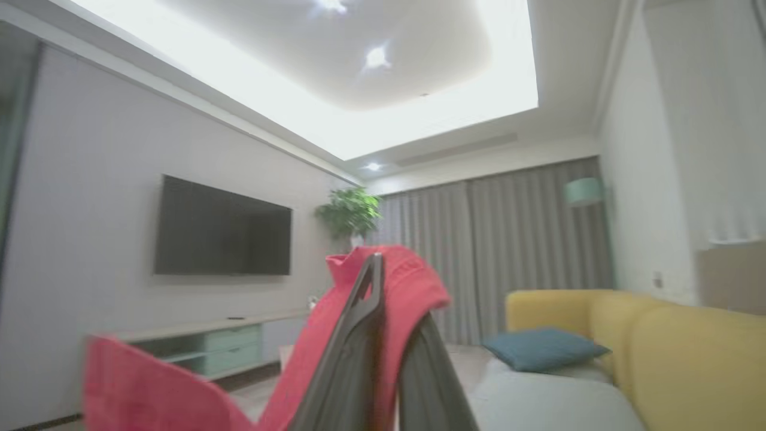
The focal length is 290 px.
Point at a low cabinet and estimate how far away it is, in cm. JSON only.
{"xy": [209, 343], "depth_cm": 204.4}
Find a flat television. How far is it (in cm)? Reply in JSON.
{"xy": [223, 226], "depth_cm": 246.3}
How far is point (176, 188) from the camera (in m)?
2.182
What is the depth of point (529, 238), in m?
3.399
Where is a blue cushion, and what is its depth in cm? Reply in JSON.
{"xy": [542, 351], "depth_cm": 142.4}
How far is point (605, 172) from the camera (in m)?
2.933
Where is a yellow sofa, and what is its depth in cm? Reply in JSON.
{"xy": [689, 359], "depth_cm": 65.9}
